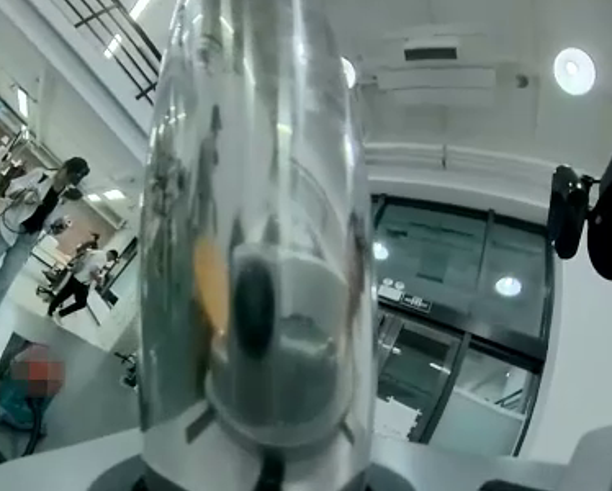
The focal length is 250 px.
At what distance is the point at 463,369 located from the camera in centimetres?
246.1

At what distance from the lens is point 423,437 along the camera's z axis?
6.861 feet

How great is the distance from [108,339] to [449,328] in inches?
202.94

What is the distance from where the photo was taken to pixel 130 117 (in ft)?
8.54

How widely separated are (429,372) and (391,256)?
5.789ft

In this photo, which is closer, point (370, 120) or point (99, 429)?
point (99, 429)

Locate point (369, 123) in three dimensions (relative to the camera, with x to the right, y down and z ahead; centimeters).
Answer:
(114.4, -213.6, 437.8)

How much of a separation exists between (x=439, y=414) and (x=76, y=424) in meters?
3.34

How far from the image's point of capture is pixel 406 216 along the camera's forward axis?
4.22m

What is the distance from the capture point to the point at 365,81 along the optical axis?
12.377 ft

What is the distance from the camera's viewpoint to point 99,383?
1713 mm

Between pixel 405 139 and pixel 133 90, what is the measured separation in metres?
4.24

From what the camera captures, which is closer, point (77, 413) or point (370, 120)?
point (77, 413)

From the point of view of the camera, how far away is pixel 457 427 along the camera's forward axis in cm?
207.1

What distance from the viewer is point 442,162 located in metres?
3.91

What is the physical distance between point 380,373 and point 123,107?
4.54 meters

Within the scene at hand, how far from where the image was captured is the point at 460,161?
3.73m

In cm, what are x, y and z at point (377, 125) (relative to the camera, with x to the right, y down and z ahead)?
(127.5, -209.4, 434.5)

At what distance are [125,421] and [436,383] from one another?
3238 millimetres

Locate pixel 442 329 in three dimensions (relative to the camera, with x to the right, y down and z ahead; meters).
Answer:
(1.682, 0.938, 2.824)
